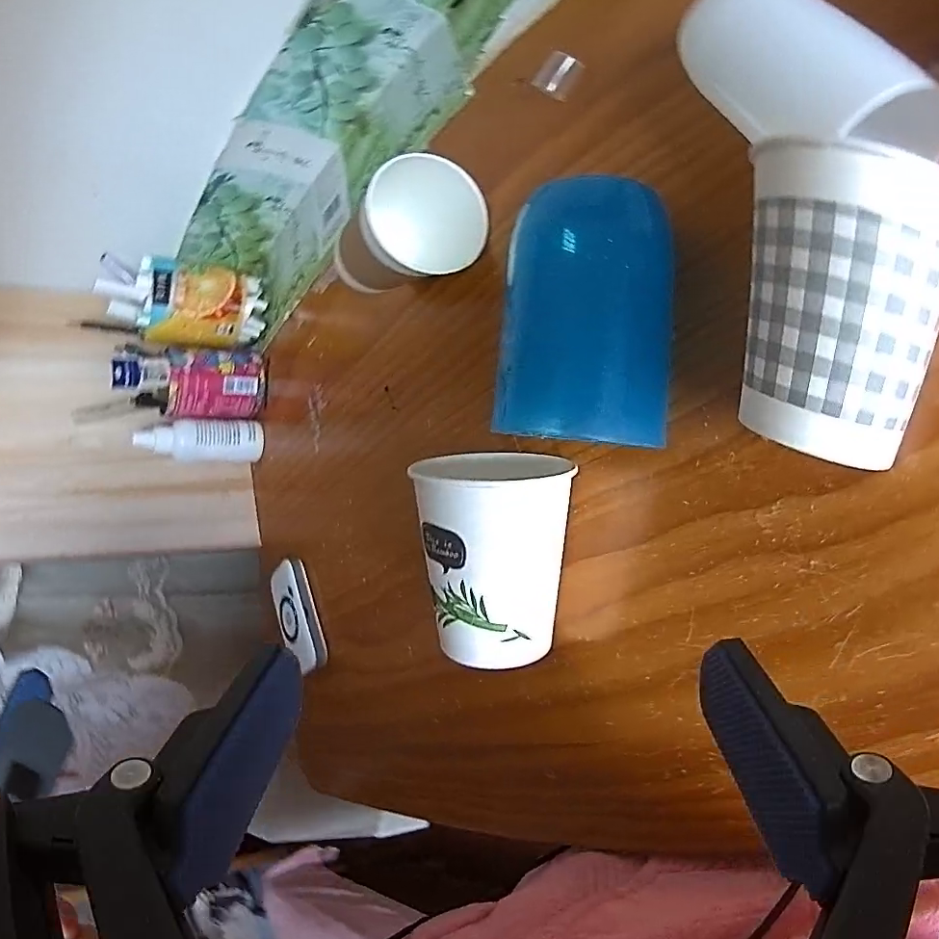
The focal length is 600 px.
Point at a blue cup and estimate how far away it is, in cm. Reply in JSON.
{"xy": [592, 257], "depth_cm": 19.3}
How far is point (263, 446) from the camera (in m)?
0.547
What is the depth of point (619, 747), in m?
0.246
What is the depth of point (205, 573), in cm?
57.6
